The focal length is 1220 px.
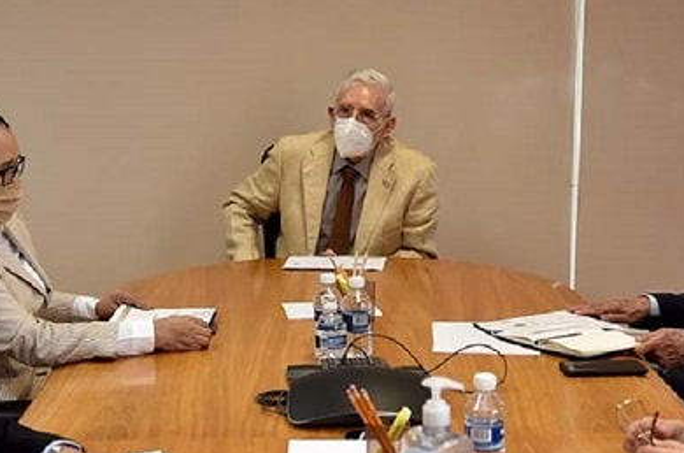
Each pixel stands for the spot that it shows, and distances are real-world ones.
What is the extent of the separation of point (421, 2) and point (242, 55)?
0.68m

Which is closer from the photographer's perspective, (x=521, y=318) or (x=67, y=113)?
(x=521, y=318)

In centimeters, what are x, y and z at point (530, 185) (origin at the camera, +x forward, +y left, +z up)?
(461, -71, 16)

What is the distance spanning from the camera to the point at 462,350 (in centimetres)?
258

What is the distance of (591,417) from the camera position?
210cm

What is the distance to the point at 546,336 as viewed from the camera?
265 cm

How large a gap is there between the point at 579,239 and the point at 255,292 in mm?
1800

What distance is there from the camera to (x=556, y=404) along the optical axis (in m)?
2.17

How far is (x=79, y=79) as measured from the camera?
4533mm

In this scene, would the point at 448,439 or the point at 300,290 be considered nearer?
the point at 448,439

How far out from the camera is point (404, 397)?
6.80ft

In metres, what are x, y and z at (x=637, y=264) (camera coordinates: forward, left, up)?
(4.66, -1.14, -0.15)

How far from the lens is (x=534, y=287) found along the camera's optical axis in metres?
3.36

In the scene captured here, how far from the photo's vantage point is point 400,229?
4.00m

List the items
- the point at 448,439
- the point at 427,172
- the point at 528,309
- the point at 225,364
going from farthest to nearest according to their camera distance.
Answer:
the point at 427,172 → the point at 528,309 → the point at 225,364 → the point at 448,439

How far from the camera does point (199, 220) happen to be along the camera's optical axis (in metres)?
4.62

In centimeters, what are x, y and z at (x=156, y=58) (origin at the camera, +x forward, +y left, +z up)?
(453, 68, 61)

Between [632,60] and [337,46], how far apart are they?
1.09 m

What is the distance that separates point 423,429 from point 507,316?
1.58m

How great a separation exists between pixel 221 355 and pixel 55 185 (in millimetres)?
2213

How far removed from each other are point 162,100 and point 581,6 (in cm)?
159

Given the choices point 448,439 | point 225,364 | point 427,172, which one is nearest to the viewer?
point 448,439

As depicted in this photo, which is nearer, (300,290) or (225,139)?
(300,290)
